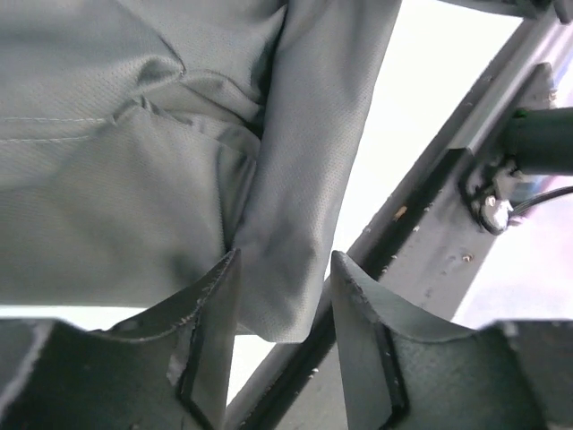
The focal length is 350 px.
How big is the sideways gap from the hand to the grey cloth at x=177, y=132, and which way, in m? It comes to 0.046 m left.
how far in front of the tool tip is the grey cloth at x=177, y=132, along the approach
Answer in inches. 1.7 in more.
